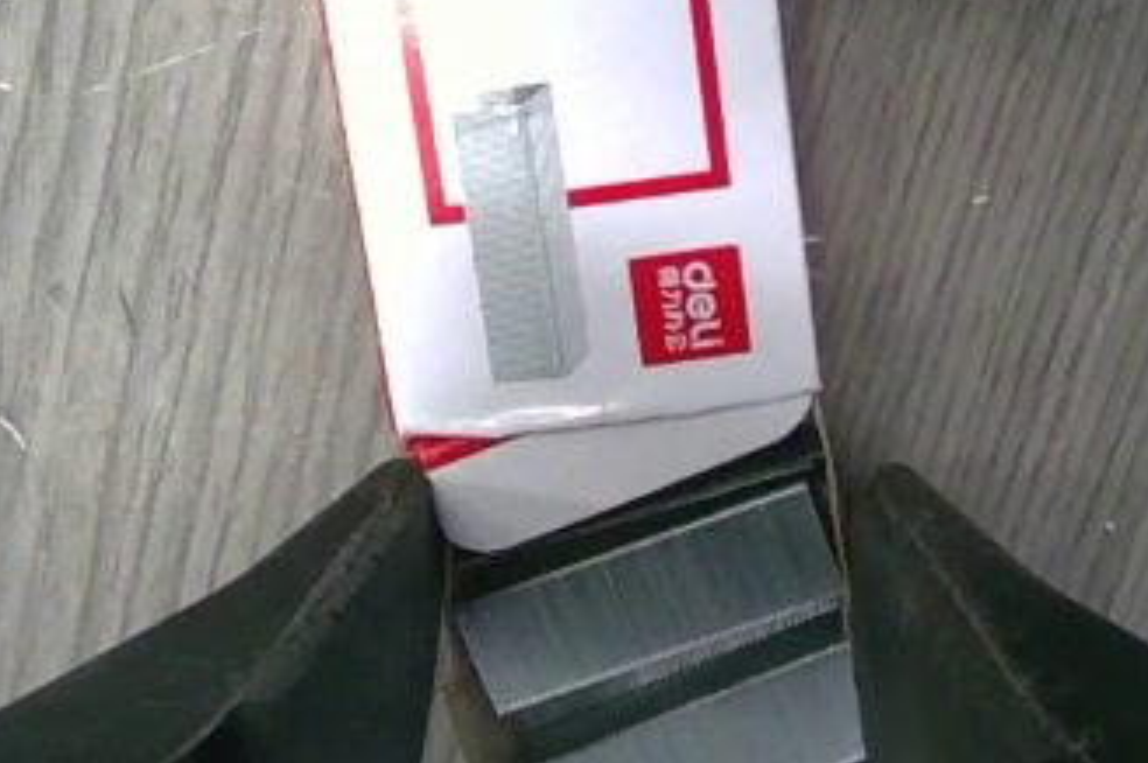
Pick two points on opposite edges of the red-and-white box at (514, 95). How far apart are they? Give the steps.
Physical size ≈ 3.8 cm
Edges: (345, 121), (778, 56)
Size in pixels = sqrt((778 - 345)^2 + (121 - 56)^2) = 438 px
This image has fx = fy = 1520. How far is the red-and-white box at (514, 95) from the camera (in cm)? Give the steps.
Distance = focal length * physical size / size in pixels = 1520 * 3.8 / 438 = 13.2 cm
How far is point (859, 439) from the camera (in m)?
0.150
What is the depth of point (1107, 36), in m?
0.142
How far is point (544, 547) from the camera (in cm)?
14.3
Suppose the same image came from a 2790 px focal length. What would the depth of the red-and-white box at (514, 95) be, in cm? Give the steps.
Distance = focal length * physical size / size in pixels = 2790 * 3.8 / 438 = 24.2 cm
